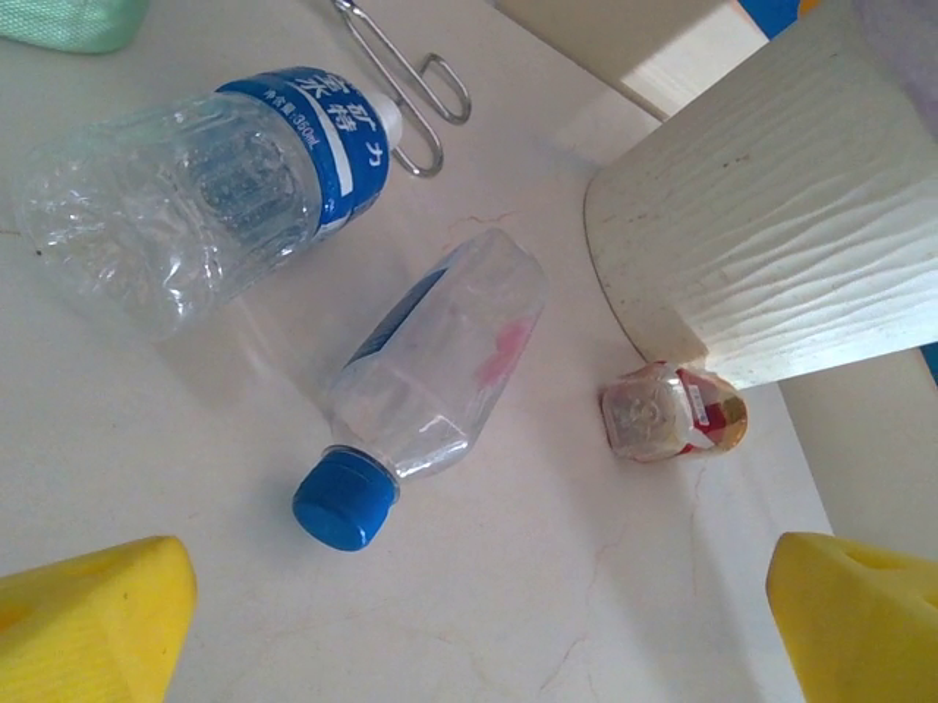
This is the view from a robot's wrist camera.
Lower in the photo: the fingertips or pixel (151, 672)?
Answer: Pixel (151, 672).
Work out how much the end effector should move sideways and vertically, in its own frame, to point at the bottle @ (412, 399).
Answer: Left by 23 mm, down by 35 mm.
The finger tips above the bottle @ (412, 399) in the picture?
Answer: No.
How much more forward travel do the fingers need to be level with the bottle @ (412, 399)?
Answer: Roughly 113 mm.
